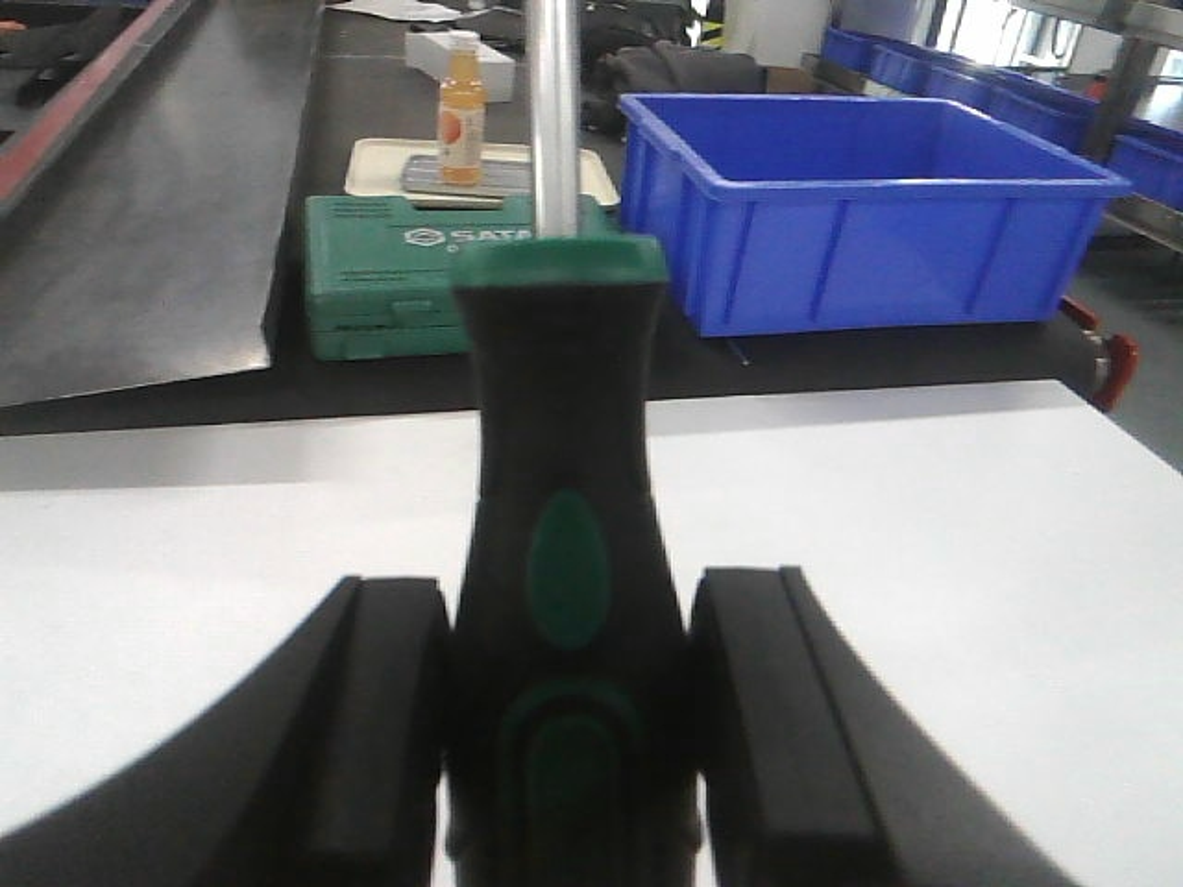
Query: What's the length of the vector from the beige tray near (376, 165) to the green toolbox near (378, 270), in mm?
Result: 512 mm
